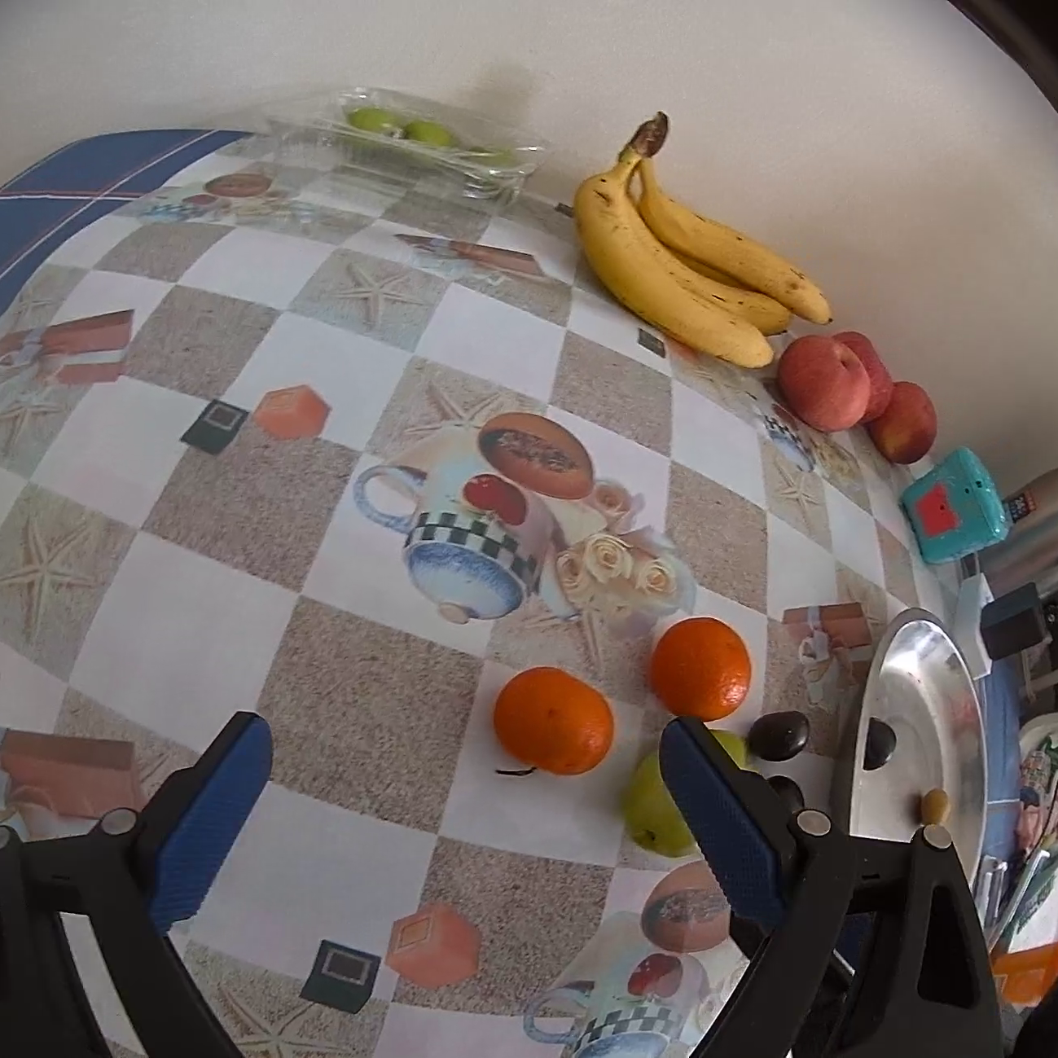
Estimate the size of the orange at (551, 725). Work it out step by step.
Real size ≈ 2.8 cm
Edge pixels: (529, 765), (577, 679)
Size in pixels = √((577 - 529)² + (765 - 679)²) = 98 px
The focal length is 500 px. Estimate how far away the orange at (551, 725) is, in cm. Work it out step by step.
Depth = focal length × real size / size in pixels = 500 × 2.8 / 98 = 14.3 cm
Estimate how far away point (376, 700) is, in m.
0.15
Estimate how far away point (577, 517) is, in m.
0.20
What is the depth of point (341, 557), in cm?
17.1
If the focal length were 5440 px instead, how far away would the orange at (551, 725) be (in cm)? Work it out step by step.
Depth = focal length × real size / size in pixels = 5440 × 2.8 / 98 = 155.4 cm
